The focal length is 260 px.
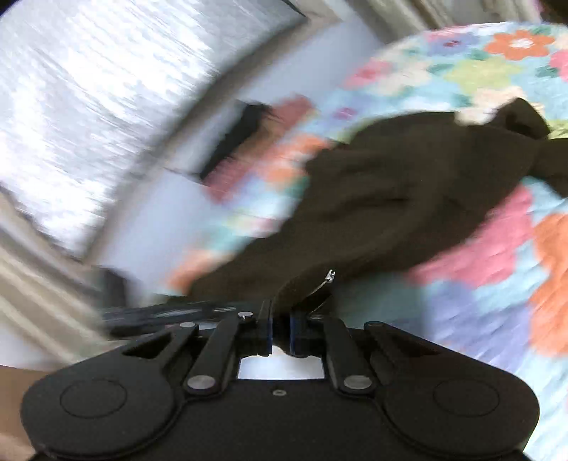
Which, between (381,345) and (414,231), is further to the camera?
(414,231)

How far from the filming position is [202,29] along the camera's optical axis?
66.8cm

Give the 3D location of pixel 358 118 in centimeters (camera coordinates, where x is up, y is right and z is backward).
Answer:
(25.1, 15.7, -45.9)

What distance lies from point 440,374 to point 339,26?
1370mm

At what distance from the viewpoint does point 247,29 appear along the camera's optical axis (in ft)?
2.358

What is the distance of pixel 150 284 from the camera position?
1044mm

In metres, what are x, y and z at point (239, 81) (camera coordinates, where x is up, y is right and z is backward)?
(0.642, -0.149, -0.872)

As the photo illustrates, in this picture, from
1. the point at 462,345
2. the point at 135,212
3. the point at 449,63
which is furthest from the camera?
the point at 135,212

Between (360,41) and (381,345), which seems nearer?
(381,345)

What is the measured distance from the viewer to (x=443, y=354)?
0.063 meters

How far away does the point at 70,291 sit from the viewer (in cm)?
81.0

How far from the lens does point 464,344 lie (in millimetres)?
137

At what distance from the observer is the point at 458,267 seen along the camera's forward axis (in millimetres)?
173

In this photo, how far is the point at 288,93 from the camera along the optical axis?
37.60 inches

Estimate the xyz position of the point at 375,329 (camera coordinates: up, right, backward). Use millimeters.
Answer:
(-28, 33, -82)

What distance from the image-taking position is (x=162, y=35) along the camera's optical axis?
0.649 metres

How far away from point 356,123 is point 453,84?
0.208 m

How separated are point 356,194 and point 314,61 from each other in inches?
38.96

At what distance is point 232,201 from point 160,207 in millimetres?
462

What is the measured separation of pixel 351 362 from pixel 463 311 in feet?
0.469

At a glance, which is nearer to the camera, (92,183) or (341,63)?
(92,183)

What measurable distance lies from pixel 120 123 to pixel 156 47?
1.029 ft

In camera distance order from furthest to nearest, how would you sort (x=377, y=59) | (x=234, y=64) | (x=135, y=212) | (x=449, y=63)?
(x=135, y=212) > (x=234, y=64) > (x=377, y=59) > (x=449, y=63)
